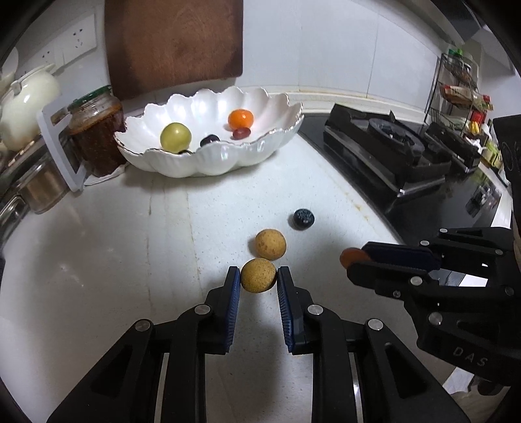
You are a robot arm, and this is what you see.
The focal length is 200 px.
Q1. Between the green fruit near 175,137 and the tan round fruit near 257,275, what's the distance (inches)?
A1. about 9 in

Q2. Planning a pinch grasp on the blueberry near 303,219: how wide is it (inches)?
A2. about 1 in

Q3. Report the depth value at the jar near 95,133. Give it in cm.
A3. about 20 cm

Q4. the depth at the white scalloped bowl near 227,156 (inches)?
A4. about 7 in

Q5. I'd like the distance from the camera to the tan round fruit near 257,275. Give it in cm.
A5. about 11 cm

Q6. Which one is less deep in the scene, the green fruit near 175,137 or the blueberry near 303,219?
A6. the blueberry

